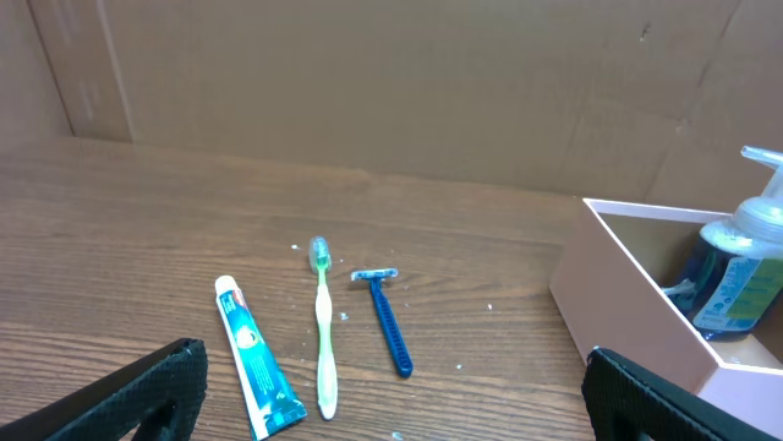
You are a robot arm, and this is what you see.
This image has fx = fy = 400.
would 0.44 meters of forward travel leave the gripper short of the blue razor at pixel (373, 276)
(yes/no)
No.
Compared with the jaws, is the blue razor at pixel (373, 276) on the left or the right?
left
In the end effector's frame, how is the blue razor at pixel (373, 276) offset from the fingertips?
Left 0.017 meters, down 0.136 meters and forward 0.240 meters.
